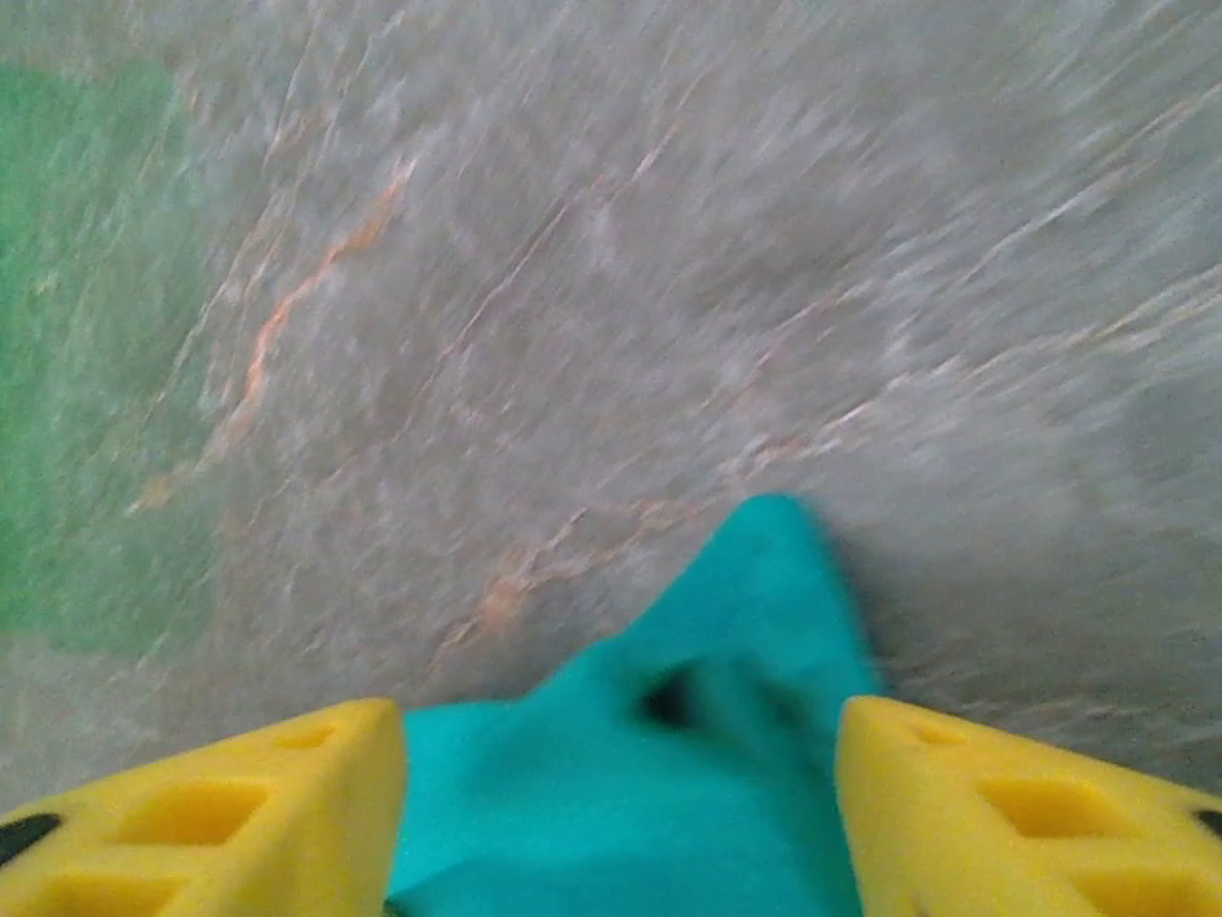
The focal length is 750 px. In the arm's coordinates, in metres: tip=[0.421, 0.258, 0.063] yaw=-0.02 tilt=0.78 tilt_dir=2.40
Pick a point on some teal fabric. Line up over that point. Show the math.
Teal fabric: pixel (655, 782)
Spot straight below the gripper: (753, 672)
Error right in the picture ≈ -0.017 m
Error up in the picture ≈ -0.020 m
Picture right, in the arm's axes = (cos(yaw), sin(yaw)) = (cos(-0.02), sin(-0.02)) = (1.000, -0.020)
Picture up, in the arm's axes = (-sin(yaw), cos(yaw)) = (0.020, 1.000)
Move = error right × picture right + error up × picture up = -0.017 × (1.000, -0.020) + (-0.020) × (0.020, 1.000) = (-0.017, -0.020) m
New position = tip + move = (0.421, 0.258) + (-0.017, -0.020) = (0.404, 0.238) m
Length of the move = √((-0.017)² + (-0.020)²) = 0.026 m
Lined up already (within 0.02 m)? 0.026 ≥ 0.02, so no
